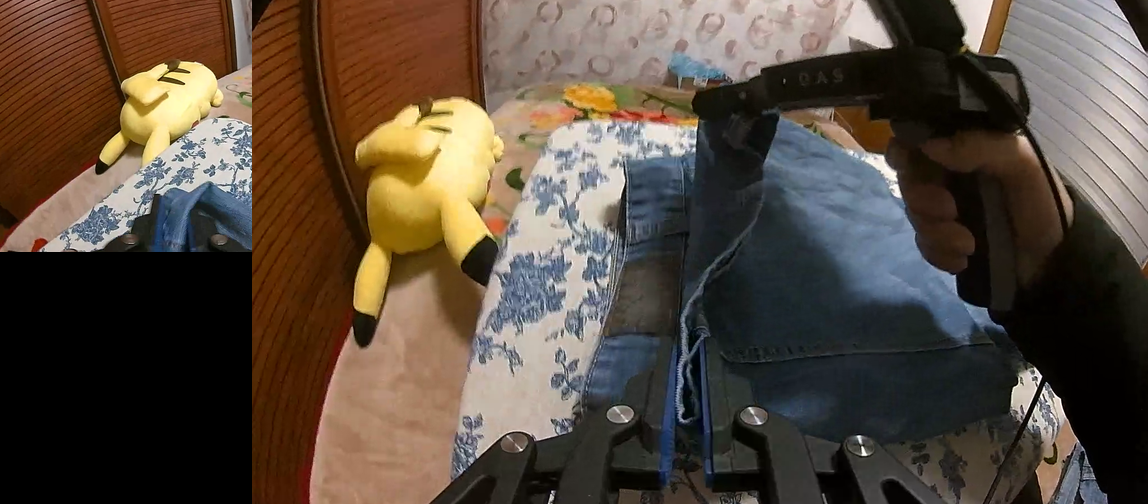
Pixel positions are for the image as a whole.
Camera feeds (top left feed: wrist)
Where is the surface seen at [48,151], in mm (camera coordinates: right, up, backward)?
(-319, -94, -770)

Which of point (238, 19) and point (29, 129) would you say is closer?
point (29, 129)

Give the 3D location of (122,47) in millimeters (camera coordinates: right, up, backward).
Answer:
(-27, 308, -755)

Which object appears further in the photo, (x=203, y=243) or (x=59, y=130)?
(x=59, y=130)

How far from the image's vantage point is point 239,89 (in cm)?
74.2

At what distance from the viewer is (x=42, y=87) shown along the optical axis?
2.256 ft

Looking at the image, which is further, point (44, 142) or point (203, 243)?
point (44, 142)

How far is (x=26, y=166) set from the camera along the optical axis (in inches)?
28.79

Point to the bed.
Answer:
(239, 156)

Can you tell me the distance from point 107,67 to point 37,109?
0.320 metres

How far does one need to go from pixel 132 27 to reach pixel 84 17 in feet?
0.643

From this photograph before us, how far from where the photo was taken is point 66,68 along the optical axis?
2.338ft

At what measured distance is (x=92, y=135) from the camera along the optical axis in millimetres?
861

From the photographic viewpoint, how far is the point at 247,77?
811mm

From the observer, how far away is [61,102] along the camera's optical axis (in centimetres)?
74.3

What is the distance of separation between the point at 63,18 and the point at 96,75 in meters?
0.269

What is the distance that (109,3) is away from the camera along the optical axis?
0.658 m

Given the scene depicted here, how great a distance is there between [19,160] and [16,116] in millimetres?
171
